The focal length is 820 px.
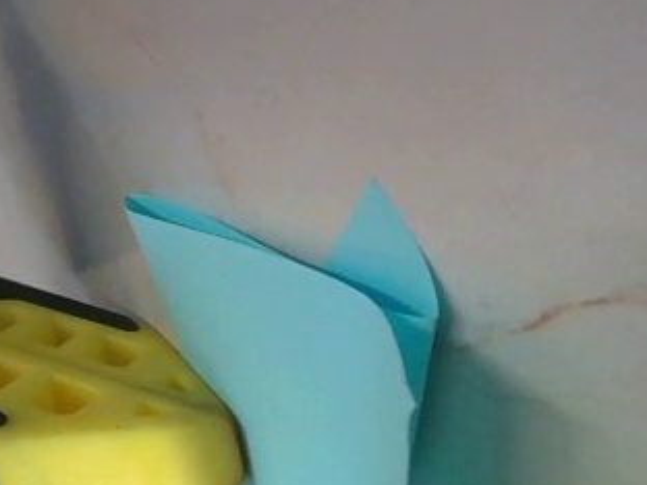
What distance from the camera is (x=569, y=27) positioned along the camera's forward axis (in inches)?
2.28

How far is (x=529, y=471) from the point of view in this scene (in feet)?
0.250

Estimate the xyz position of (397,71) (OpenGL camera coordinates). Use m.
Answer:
(0.007, 0.015, -0.075)

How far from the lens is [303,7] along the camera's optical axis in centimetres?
8.5

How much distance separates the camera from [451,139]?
0.072 m

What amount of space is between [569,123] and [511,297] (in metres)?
0.017

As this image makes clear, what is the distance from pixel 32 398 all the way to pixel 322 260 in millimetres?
60

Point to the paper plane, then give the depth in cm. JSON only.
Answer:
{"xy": [320, 425], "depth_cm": 10.7}

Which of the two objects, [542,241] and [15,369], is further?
[15,369]

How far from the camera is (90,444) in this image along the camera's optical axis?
12.2 centimetres

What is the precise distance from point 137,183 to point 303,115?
6.0cm

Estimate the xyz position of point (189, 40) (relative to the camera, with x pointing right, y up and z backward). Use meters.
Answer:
(-0.017, 0.026, -0.109)

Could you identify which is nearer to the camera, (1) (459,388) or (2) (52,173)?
(1) (459,388)

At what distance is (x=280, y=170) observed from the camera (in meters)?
0.100

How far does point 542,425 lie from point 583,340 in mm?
12

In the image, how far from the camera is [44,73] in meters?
0.169

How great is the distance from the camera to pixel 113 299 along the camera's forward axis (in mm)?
184

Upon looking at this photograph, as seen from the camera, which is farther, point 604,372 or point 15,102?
point 15,102
